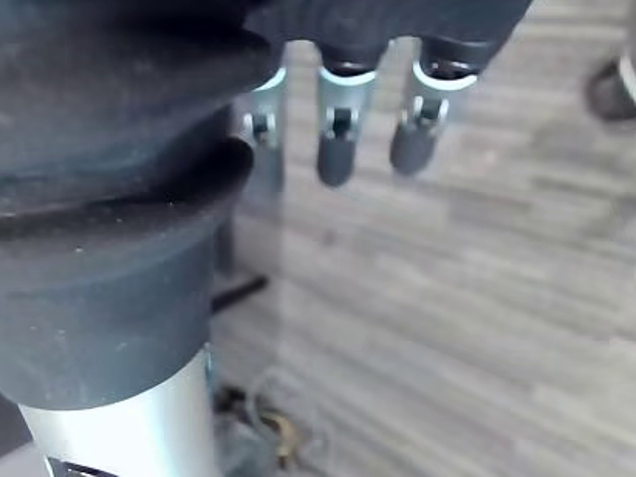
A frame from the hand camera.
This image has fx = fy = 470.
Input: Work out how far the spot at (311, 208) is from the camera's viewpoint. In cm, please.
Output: 92.5 centimetres
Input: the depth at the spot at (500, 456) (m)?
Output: 0.825 metres
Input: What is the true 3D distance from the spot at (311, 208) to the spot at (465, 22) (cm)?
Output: 83.4 centimetres
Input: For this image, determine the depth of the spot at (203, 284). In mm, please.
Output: 70 millimetres
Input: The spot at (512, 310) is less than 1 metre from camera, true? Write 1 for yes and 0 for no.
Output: 1
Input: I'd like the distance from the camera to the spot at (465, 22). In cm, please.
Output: 9.2 centimetres
